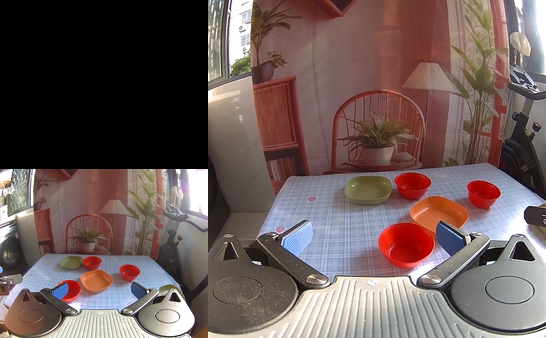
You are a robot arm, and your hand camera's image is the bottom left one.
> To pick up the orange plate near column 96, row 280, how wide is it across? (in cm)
14.5 centimeters
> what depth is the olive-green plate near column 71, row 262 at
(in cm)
65.6 centimeters
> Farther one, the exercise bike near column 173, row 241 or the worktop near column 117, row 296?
The exercise bike
